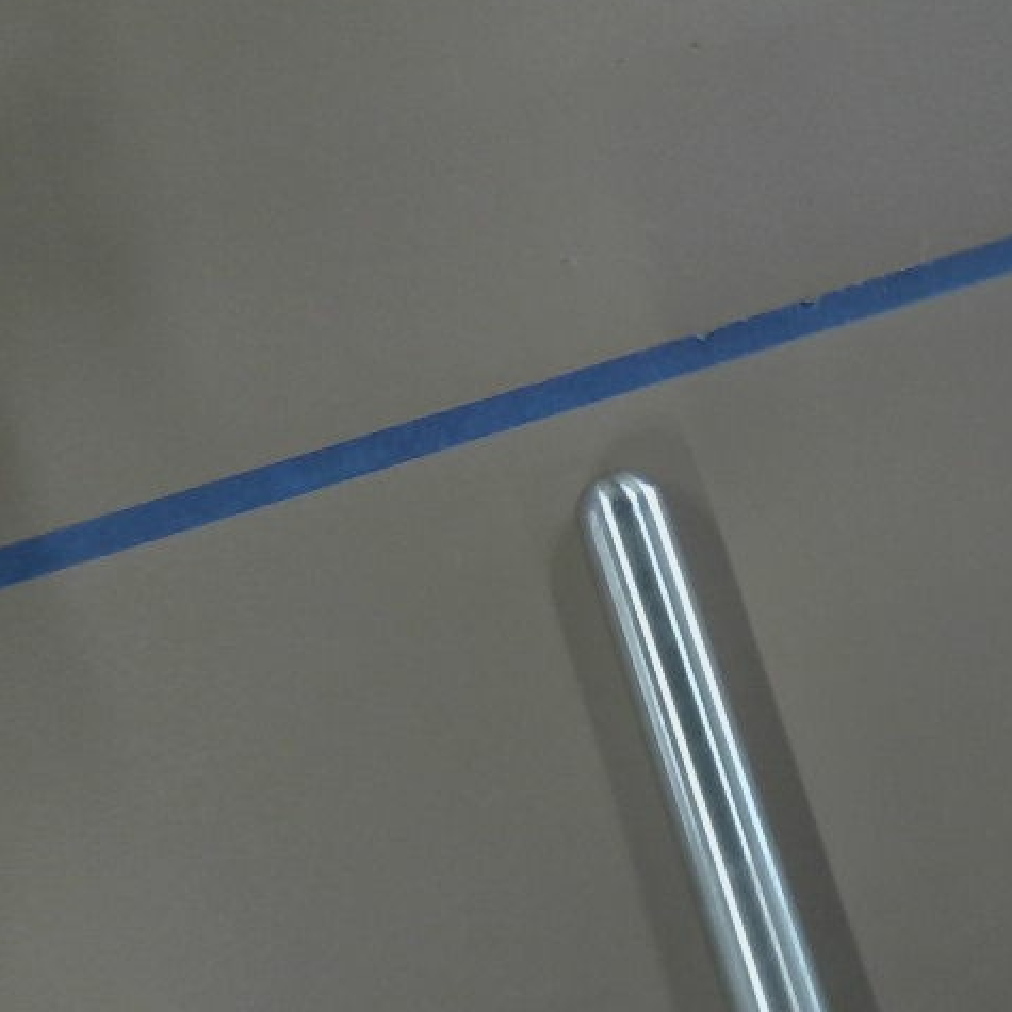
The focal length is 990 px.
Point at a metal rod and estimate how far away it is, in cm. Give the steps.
Position in the image: (642, 576)
Endpoints: (658, 762), (737, 737)
Size in pixels = sqrt((737 - 658)**2 + (762 - 737)**2) = 83 px
True size ~ 2.1 cm
Distance from the camera = focal length * true size / size in pixels = 990 * 2.1 / 83 = 25.0 cm
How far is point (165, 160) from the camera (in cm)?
25.6
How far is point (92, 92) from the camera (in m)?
0.255
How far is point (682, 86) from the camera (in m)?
0.272
